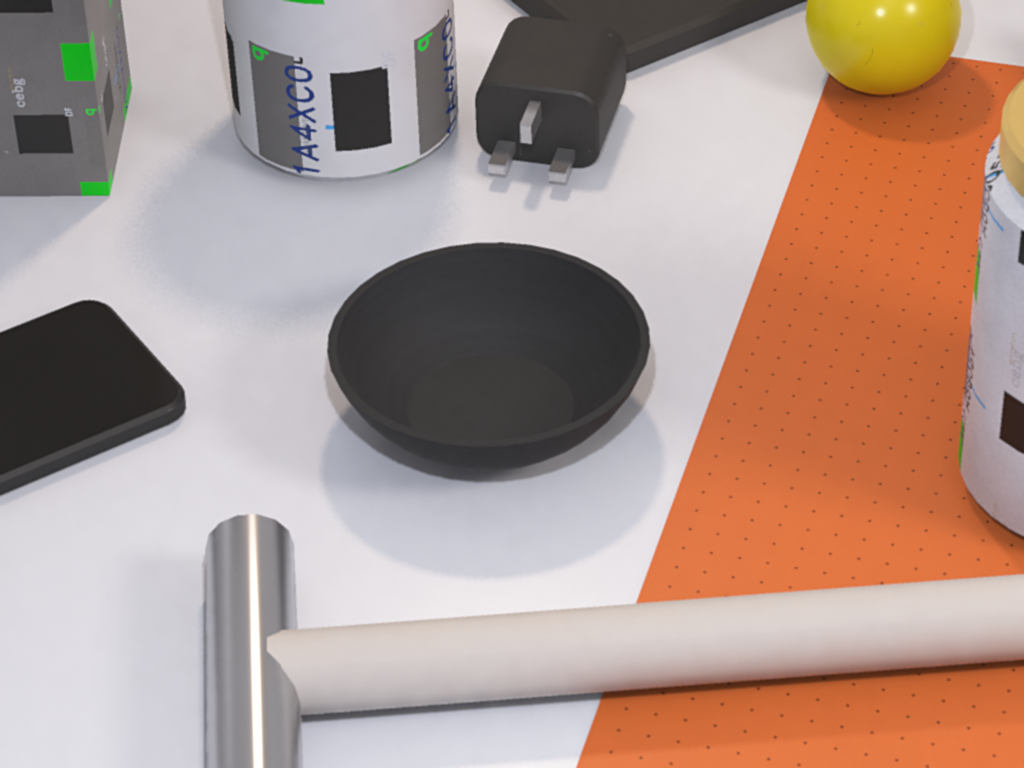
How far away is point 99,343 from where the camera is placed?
3.303ft

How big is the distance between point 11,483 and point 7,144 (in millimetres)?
161

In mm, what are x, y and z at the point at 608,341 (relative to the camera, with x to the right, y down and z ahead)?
(31, -14, 986)

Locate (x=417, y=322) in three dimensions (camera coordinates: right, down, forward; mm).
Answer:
(-31, -20, 1001)

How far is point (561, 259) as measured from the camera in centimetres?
99.8

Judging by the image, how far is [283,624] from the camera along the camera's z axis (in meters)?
0.88

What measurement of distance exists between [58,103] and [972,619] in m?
0.38

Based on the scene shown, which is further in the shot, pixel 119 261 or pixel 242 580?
pixel 119 261

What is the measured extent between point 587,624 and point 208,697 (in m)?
0.11

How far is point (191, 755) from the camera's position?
0.87 m

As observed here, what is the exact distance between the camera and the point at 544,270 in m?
1.00

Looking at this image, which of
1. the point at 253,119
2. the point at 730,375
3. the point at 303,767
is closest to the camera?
the point at 303,767

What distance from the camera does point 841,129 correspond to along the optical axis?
3.621 ft

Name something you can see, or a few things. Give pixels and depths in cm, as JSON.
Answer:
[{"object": "bowl", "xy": [489, 353], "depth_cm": 100.4}]

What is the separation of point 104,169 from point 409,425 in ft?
0.57

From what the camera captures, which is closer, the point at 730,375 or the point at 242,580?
the point at 242,580

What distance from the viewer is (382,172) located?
3.548 ft

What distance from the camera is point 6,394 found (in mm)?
988
